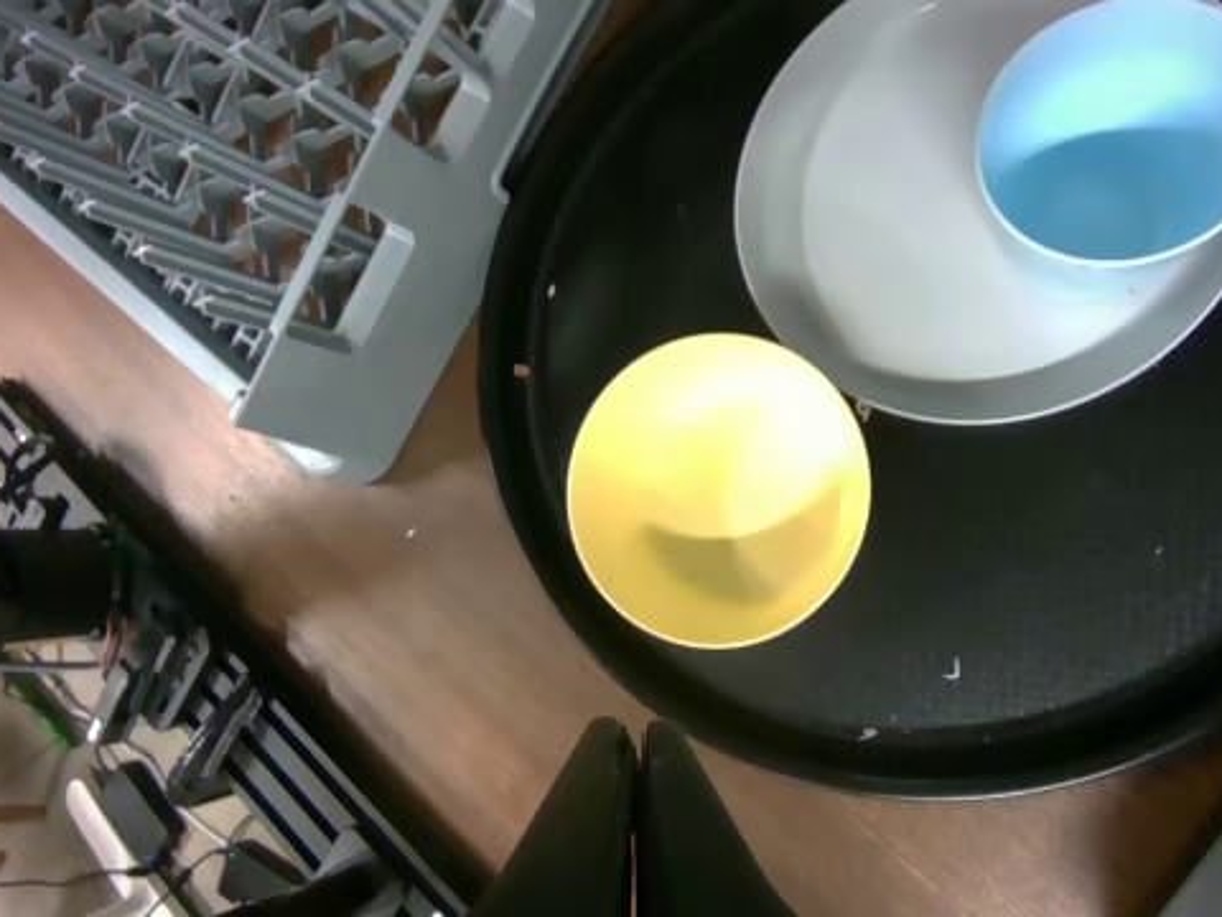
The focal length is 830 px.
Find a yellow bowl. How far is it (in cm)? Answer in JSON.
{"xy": [719, 467], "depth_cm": 36.0}
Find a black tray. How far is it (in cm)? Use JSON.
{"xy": [1126, 548], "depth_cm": 30.1}
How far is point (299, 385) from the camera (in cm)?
36.3
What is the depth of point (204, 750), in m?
0.427
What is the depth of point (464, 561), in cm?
41.6
